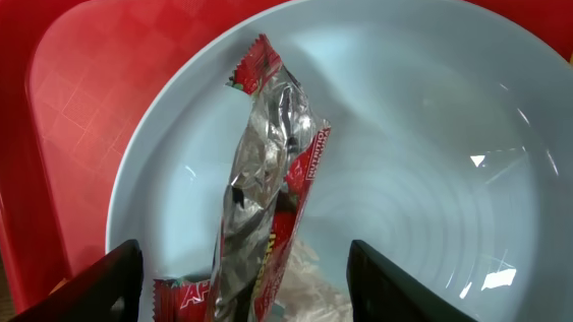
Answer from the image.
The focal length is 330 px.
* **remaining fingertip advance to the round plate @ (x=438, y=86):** 5.0 centimeters
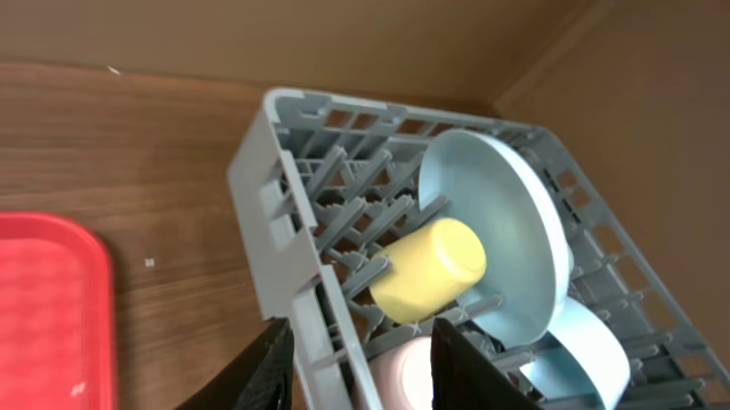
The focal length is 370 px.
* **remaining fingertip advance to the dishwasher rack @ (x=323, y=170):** 23.2 centimeters
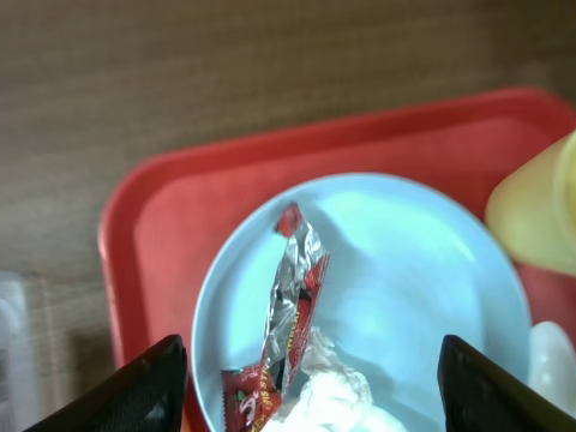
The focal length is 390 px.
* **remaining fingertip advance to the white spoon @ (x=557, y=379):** 8.7 centimeters
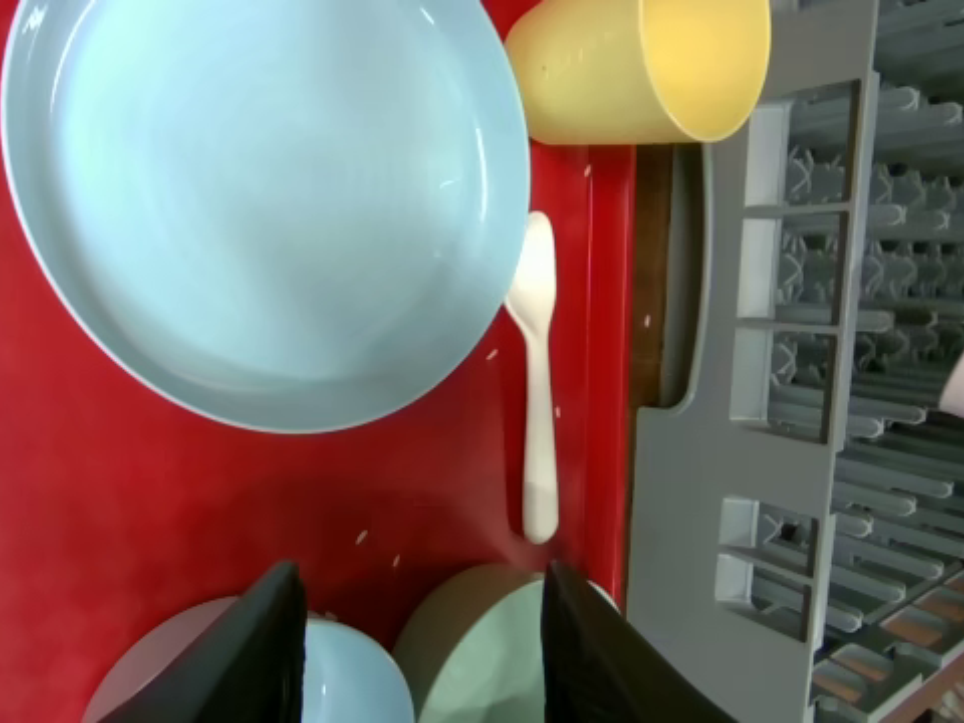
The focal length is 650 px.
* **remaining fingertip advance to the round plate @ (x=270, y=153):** 16.6 centimeters
